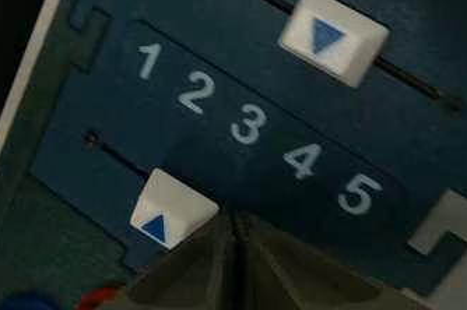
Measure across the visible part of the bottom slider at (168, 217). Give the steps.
Real size: about 1.6 cm
Edges: (154, 242), (188, 186)
Size in the image = sqrt((188 - 154)^2 + (242 - 186)^2) = 66 px
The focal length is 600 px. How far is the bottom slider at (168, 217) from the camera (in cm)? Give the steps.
Distance from the camera = focal length * real size / size in the image = 600 * 1.6 / 66 = 14.5 cm
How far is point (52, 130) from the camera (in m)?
0.166
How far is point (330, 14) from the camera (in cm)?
11.8
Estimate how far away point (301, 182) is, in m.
0.141
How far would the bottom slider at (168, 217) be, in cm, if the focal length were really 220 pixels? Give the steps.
Distance from the camera = focal length * real size / size in the image = 220 * 1.6 / 66 = 5.3 cm
